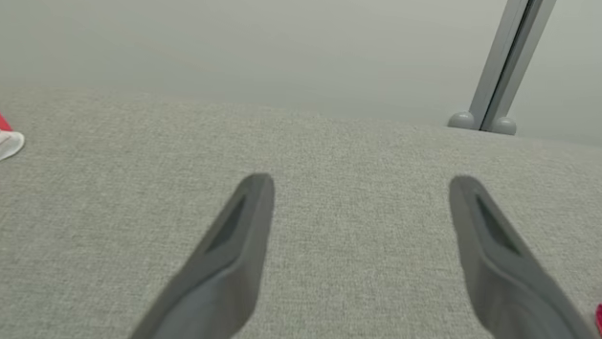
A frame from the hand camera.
pixel (x=437, y=291) camera depth: 23 centimeters.
more remote of pixel (x=298, y=229) and pixel (x=16, y=39): Pixel (x=16, y=39).
distance pixel (x=347, y=75) to pixel (x=16, y=39): 45 centimeters.
pixel (x=593, y=179) or pixel (x=58, y=251) nearer camera: Pixel (x=58, y=251).
sensor-to-pixel (x=527, y=60) distance: 64 centimeters.
pixel (x=347, y=75) z-depth: 68 centimeters.
real distance pixel (x=593, y=179) to pixel (x=527, y=60): 36 centimeters.
pixel (x=58, y=251) to pixel (x=298, y=229) dist: 12 centimeters.
